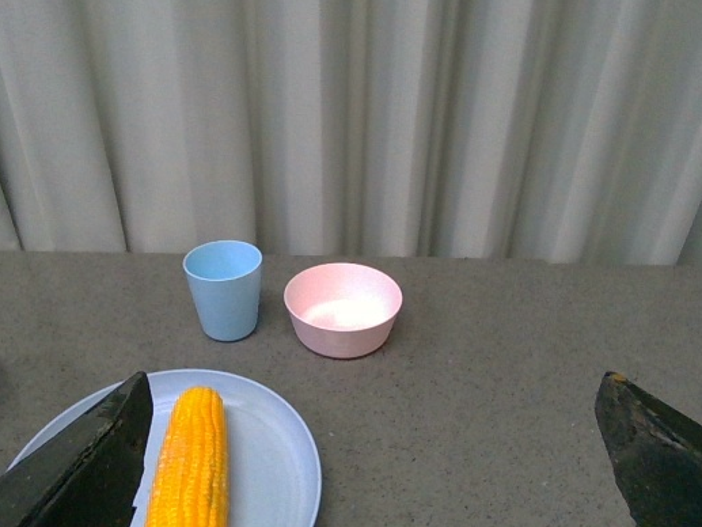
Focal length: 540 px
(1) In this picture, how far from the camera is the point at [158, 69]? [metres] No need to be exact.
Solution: Relative to the camera, the point at [158, 69] sits at a depth of 0.58 metres.
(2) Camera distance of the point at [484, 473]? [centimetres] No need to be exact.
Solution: The estimated depth of the point at [484, 473] from the camera is 42 centimetres.
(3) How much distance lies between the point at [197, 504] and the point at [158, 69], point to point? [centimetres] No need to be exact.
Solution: The estimated distance from the point at [158, 69] to the point at [197, 504] is 46 centimetres.
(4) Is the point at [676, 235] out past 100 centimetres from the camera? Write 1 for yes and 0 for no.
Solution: 0
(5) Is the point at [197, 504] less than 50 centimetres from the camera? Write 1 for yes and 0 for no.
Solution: 1
